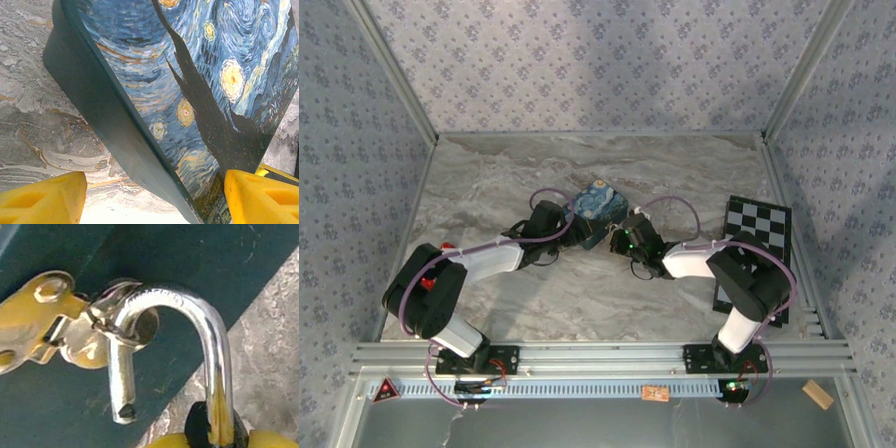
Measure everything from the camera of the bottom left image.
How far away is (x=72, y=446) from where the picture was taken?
4.67 inches

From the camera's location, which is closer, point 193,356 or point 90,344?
point 90,344

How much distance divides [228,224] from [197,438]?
43mm

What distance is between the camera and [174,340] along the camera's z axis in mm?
113

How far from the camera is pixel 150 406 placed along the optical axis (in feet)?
0.433

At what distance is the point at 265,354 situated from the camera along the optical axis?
118mm

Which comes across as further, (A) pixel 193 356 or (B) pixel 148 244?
(A) pixel 193 356

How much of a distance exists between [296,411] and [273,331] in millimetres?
21

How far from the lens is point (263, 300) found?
120mm

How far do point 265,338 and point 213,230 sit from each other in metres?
0.042

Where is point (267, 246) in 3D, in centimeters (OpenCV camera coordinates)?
(2.9, -2.2, 10.6)

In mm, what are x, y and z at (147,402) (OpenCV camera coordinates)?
(0, 18, 128)

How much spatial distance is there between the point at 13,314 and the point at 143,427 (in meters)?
0.076

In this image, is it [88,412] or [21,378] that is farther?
[88,412]

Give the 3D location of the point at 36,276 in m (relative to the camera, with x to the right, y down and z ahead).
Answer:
(-0.017, -0.009, 0.069)

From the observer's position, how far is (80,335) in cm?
8.4

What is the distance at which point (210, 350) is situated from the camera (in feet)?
0.264

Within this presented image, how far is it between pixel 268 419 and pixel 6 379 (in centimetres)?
6.5

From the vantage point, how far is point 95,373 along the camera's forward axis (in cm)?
10.1

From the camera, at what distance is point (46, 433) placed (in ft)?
0.350

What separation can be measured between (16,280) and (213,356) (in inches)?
1.38
